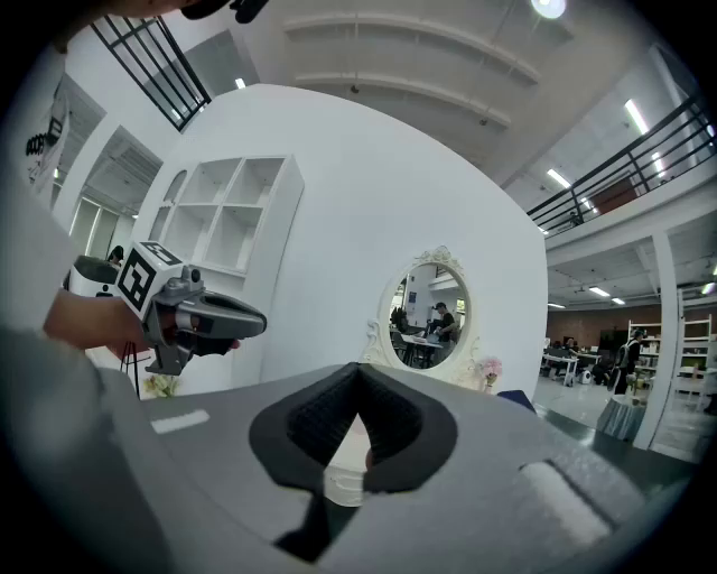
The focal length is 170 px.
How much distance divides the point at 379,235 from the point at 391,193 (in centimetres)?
28.8

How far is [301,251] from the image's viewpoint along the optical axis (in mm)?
881

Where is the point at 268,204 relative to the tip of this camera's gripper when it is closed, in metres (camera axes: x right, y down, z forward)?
(-0.390, -0.409, 0.552)

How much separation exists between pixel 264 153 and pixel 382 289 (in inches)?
50.31

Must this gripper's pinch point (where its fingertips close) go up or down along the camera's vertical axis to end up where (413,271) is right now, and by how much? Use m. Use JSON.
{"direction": "up", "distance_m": 0.122}

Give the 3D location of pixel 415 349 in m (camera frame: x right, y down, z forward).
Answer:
(0.300, 0.339, 0.840)

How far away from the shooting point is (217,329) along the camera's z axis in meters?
0.151

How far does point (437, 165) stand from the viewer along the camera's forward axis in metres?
0.952

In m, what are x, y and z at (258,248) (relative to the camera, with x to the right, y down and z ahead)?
(-0.422, -0.155, 0.650)

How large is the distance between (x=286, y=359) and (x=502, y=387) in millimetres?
1290

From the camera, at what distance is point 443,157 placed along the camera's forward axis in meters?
0.966

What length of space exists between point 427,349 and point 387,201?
85.3 cm

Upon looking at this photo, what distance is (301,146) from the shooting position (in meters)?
0.961

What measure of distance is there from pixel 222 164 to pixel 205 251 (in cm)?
56.6

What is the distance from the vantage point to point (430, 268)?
0.875 m

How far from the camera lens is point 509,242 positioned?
886 mm

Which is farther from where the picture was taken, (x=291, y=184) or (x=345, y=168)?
(x=345, y=168)

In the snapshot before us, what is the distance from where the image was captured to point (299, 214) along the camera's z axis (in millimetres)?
908

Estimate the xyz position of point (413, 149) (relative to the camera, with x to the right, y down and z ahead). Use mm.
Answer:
(387, -941, 965)

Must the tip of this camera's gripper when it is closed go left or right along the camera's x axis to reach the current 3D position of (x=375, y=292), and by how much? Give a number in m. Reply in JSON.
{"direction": "right", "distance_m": 0.096}

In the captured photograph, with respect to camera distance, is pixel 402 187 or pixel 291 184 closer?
pixel 291 184

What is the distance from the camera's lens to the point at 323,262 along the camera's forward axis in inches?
34.26

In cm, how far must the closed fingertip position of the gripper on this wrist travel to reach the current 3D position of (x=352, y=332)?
74.3

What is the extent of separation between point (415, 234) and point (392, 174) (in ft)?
1.397
